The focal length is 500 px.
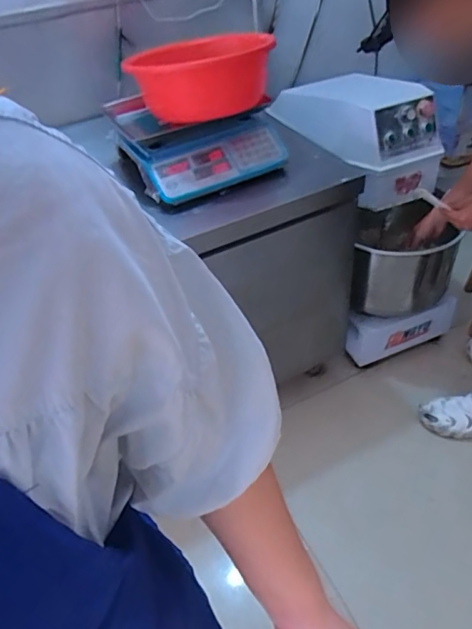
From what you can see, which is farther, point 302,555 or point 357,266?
point 357,266

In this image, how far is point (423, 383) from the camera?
69.55 inches

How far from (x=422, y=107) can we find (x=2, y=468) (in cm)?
152.8

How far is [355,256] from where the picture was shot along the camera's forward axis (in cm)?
153.8

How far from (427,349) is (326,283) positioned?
528mm

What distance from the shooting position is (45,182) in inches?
7.19

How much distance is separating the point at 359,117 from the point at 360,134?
49mm

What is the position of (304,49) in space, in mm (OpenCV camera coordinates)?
(273, -1060, 1991)

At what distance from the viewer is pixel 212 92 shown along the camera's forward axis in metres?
1.117

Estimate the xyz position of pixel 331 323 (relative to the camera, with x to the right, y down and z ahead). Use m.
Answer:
(0.330, 0.033, 1.732)

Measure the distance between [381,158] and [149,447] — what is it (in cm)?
137.3

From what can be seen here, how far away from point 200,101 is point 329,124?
610mm

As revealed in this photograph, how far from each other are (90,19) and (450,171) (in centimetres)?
155.5

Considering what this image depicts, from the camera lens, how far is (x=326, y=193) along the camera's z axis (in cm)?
124.4

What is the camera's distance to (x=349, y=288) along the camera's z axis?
1.643m

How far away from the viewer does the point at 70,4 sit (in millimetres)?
1539

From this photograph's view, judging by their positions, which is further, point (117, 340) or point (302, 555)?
point (302, 555)

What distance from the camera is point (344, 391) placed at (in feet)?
6.016

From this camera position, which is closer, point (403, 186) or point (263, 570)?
point (263, 570)

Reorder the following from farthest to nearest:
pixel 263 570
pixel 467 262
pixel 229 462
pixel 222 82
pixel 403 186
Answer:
pixel 467 262
pixel 403 186
pixel 222 82
pixel 263 570
pixel 229 462

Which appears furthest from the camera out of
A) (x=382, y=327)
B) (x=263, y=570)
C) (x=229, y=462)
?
(x=382, y=327)

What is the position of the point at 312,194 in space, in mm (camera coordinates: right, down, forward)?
(188, -294, 1227)

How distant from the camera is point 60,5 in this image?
5.081 ft
